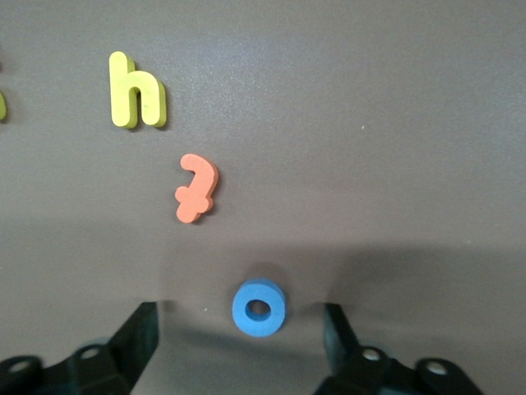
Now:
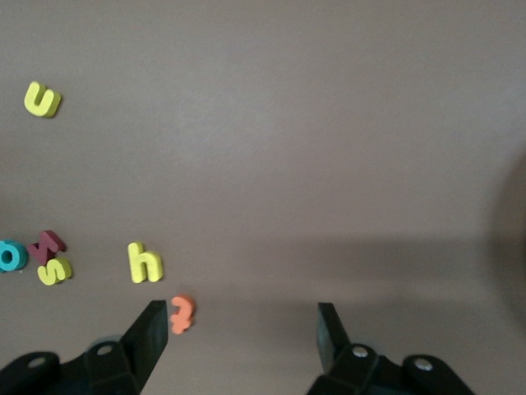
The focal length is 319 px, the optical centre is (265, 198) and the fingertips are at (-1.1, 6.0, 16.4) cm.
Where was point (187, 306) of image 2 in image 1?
[206, 173]
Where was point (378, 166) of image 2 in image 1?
out of view
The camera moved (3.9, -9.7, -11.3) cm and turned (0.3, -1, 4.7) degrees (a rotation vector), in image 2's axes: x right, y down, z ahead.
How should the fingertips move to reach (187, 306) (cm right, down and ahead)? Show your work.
In image 1: (206, 173)
Lens distortion: small
Without the rotation = (206, 173) rotated by (-0.3, 1, -4.7) degrees = (210, 179)
Parallax in y = 179 - 306 = -127 px
Pixels from centre = 179 - 198 = -19 px
Depth = (focal length × move down - pixels from centre × move ahead) / parallax = (319 × (-9.7) - (-19) × (-11.3)) / (-127) = (-3094.3 - 214.7) / (-127) = -3309 / (-127) = 26.1 cm
Right of the camera = (x - centre x) × depth / focal length = (187 - 265) × 26.1 / 319 = -6.4 cm
Down from the camera = (y - centre y) × depth / focal length = (306 - 198) × 26.1 / 319 = 8.8 cm
Offset = (right, down, depth) - fingertips = (-6.4, 8.8, 26.1) - (-1.1, 6.0, 16.4) = (-5.3, 2.8, 9.7) cm
Is that point where the fingertips would close? no
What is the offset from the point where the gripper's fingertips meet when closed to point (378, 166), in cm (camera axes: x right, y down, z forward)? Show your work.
In image 1: out of view, so can't triangulate
Depth by eye ≈ 24.1 cm
Right of the camera = (x - centre x) × depth / focal length = (378 - 265) × 24.1 / 319 = 8.5 cm
Down from the camera = (y - centre y) × depth / focal length = (166 - 198) × 24.1 / 319 = -2.4 cm
Offset = (right, down, depth) - fingertips = (8.5, -2.4, 24.1) - (-1.1, 6.0, 16.4) = (9.6, -8.4, 7.7) cm
Is that point where the fingertips would close? no
